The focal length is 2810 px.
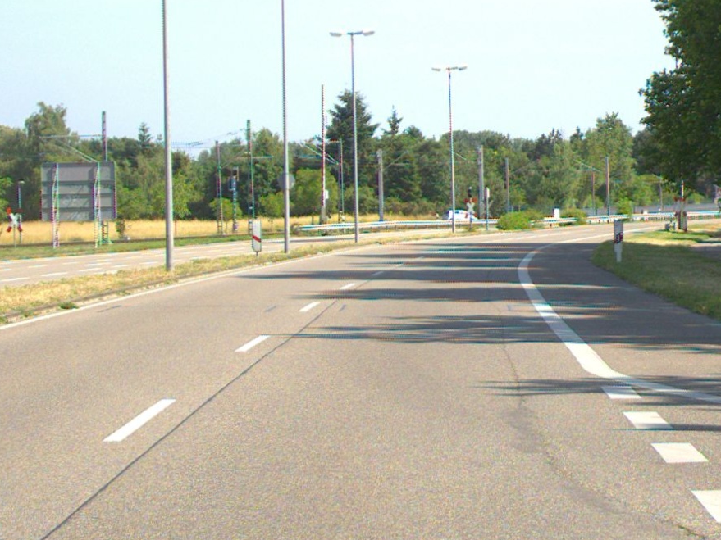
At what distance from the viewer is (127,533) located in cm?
1331

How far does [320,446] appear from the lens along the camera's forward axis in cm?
1800

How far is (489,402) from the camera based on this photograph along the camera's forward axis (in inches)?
869

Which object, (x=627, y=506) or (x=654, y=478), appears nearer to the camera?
(x=627, y=506)

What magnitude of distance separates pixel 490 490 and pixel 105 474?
7.80 feet

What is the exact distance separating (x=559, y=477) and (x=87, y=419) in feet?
18.0

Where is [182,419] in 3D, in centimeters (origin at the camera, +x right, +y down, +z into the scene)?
(-129, 108, 2053)

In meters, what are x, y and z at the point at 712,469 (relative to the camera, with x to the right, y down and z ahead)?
(2.03, 1.15, 16.16)

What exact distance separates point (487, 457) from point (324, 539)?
14.4ft

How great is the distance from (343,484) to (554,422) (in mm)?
4735

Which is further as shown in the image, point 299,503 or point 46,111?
point 46,111

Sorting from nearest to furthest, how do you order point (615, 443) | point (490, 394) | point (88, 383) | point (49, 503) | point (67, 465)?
point (49, 503), point (67, 465), point (615, 443), point (490, 394), point (88, 383)

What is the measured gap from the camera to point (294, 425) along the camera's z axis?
64.4ft

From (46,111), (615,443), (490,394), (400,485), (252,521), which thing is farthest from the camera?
(46,111)

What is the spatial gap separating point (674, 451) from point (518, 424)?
258 cm

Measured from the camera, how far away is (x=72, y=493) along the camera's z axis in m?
15.3

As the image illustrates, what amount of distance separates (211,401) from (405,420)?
2479 mm

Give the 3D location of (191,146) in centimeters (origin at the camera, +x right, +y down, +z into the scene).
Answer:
(-402, -293, 6715)

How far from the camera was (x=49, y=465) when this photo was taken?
666 inches

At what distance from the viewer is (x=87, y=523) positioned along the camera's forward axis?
13.8 meters

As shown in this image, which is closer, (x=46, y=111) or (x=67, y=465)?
(x=67, y=465)

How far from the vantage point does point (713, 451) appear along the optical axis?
1730 cm

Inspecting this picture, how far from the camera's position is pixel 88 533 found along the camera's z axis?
13303 millimetres
